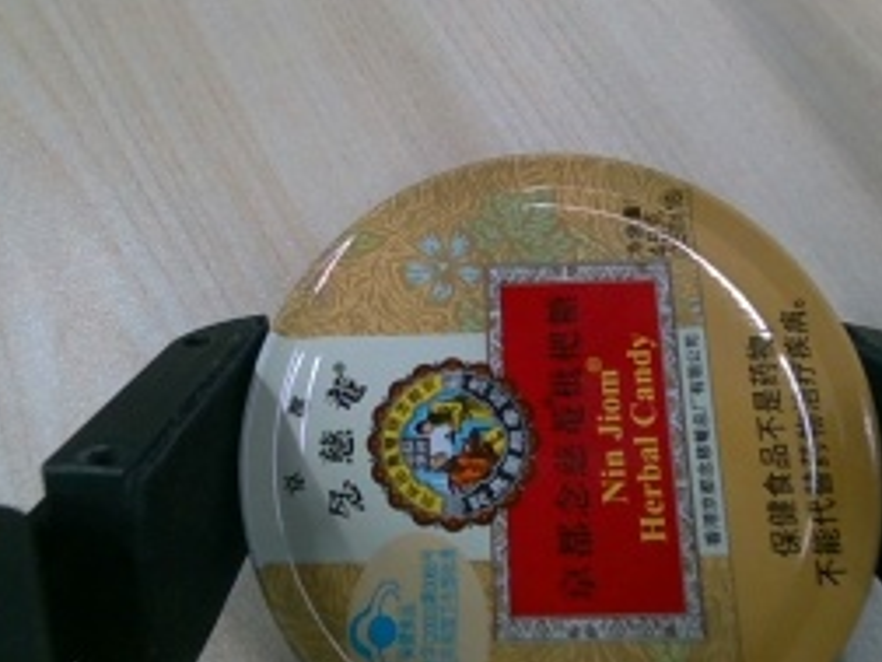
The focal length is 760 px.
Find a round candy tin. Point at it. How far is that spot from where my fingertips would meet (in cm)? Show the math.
Where the fingertips would meet: at (527, 348), depth ~ 11.2 cm
Round candy tin: at (565, 471), depth ~ 7.4 cm
Forward = object depth - fingertip depth = 7.4 - 11.2 = -3.8 cm
Right of the fingertips ~ 0.1 cm
Down from the fingertips ~ 1.0 cm
Total distance = sqrt(forward**2 + right**2 + down**2) = sqrt((-3.8)**2 + 0.1**2 + 1.0**2) = 3.9 cm
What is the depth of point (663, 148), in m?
0.12
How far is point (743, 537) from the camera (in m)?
0.08
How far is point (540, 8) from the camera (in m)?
0.13
